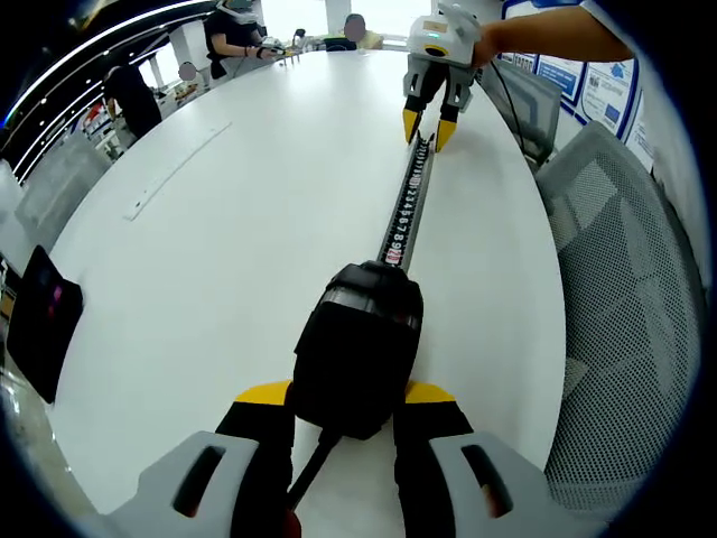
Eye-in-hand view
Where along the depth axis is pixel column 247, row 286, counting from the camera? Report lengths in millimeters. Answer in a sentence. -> That's 186 millimeters.
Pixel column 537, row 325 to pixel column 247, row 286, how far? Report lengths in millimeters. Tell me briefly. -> roughly 256 millimeters
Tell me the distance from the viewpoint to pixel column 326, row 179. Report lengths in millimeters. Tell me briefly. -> Somewhere near 253 millimeters.
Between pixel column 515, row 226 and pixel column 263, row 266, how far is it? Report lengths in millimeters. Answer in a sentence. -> The distance is about 262 millimeters.
